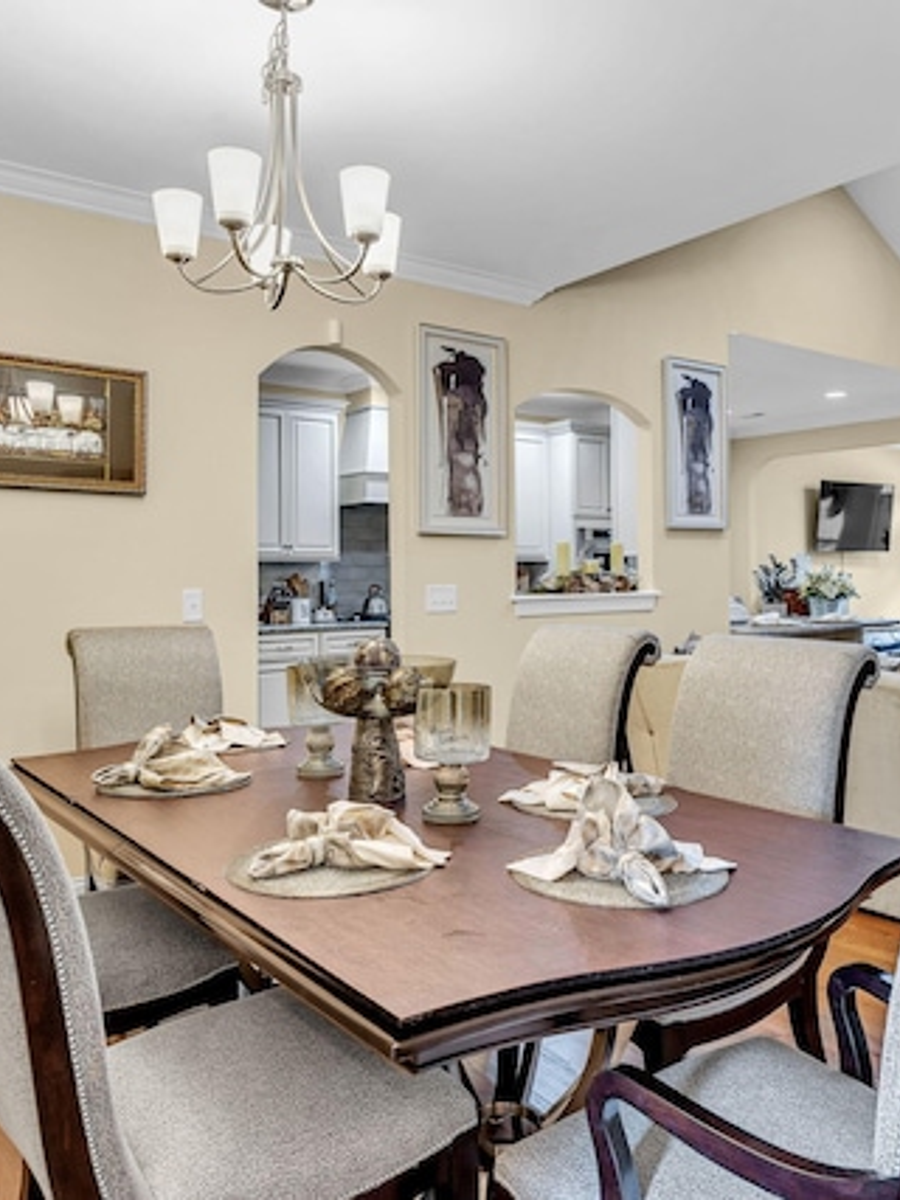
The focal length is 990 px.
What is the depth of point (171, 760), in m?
1.93
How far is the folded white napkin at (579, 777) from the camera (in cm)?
177.5
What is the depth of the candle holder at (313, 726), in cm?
198.5
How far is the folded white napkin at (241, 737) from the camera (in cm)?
236.7
